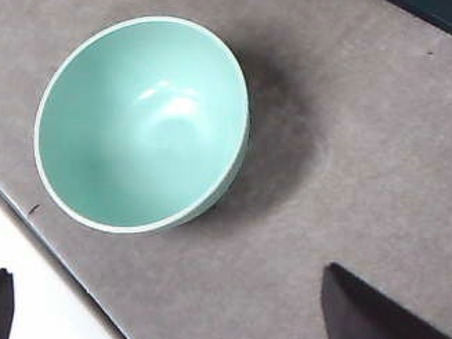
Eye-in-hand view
How far does the teal bowl at (143,122) sit from the gripper fingertips?
Answer:
261 mm.
